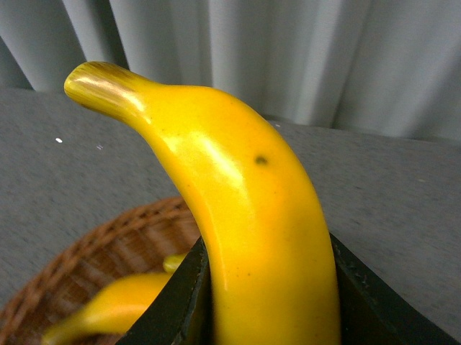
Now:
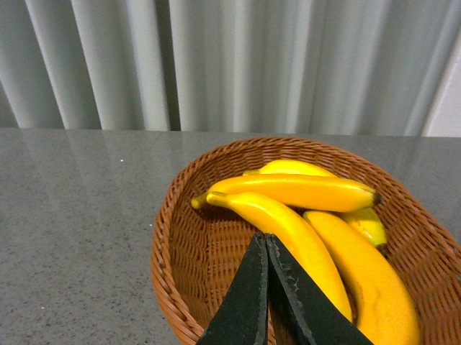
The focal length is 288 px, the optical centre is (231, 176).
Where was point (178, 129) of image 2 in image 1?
hidden
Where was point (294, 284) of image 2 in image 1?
on the gripper
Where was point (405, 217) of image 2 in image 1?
out of view
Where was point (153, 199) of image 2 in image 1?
[29, 269]
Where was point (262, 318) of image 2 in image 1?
on the gripper
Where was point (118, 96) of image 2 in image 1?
[47, 42]
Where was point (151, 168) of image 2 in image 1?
[61, 188]
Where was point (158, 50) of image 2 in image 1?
out of view
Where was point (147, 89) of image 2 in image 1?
[81, 37]
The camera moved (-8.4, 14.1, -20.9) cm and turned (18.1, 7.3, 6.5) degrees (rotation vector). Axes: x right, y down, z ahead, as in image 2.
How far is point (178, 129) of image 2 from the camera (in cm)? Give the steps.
In image 1: hidden, so can't triangulate
Estimated depth ~ 63.9 cm
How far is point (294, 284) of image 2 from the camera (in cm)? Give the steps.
In image 1: it moves with the camera, so can't triangulate
Estimated depth ~ 7.2 cm
